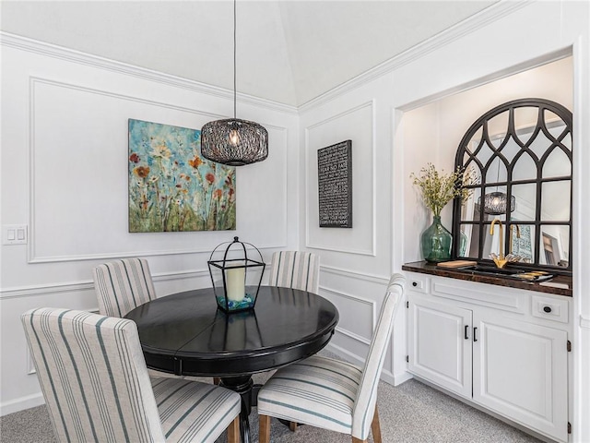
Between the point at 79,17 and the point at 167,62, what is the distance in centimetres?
66

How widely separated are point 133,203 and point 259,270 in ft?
4.78

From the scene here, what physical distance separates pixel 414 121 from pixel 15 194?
10.5 feet

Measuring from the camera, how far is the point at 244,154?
206cm

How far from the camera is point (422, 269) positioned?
8.04 feet

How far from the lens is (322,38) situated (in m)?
2.90

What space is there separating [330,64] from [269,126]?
940 millimetres

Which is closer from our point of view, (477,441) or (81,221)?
(477,441)

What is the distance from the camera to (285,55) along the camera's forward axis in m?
3.32

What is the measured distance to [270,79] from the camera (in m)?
3.39

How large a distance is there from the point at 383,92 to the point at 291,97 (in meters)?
1.28

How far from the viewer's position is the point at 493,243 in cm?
259

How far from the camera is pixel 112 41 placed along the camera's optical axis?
255cm

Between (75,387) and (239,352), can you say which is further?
(239,352)

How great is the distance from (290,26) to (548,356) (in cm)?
325

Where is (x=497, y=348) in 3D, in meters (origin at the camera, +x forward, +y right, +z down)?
(2.03, 1.29, 0.81)

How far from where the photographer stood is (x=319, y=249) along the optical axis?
138 inches

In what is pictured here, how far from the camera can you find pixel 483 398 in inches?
82.4

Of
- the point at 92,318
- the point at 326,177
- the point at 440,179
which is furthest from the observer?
the point at 326,177

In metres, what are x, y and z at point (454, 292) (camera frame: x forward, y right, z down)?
(2.28, 1.15, 0.51)

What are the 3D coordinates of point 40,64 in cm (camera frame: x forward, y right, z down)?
(237, -190, -117)

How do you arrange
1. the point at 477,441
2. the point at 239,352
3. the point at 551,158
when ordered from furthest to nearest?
the point at 551,158 → the point at 477,441 → the point at 239,352

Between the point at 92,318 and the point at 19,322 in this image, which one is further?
the point at 19,322
